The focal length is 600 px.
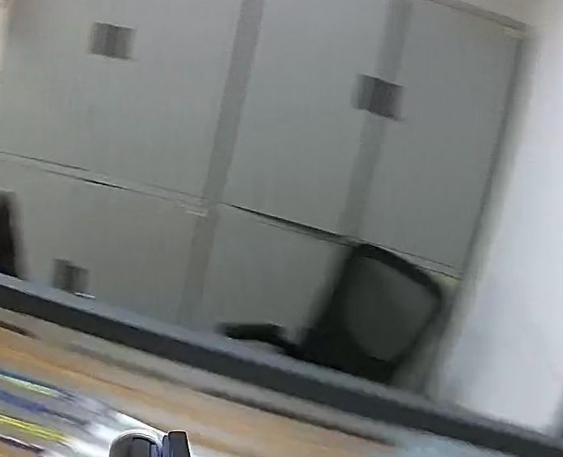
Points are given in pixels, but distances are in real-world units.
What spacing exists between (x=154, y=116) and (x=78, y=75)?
0.384 metres

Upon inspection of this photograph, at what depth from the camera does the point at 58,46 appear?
2.359 metres

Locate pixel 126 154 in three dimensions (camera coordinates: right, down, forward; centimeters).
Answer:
(-62.9, -31.1, 240.2)

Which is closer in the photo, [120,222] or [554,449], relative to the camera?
[554,449]

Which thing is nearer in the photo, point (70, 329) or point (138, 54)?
point (70, 329)

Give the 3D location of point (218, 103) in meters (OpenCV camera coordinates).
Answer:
(-0.240, -0.499, 2.348)

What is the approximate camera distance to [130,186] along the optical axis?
2425mm

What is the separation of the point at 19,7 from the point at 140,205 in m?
1.063

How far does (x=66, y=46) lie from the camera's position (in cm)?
235.6

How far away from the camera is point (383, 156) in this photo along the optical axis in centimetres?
233.6

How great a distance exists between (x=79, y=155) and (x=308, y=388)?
2.156 meters

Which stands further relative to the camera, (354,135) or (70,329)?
(354,135)

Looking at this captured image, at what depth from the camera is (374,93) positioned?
230.2 centimetres

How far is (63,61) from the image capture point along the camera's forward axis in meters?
2.366

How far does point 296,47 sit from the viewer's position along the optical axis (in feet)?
7.537

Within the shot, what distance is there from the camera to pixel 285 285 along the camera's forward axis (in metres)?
2.443

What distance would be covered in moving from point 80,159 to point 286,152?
863 mm

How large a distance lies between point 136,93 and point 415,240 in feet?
4.160

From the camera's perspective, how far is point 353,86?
2.304 meters

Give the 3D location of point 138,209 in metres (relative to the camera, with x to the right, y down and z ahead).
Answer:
(-0.588, -0.081, 2.432)

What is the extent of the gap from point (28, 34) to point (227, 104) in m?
0.940
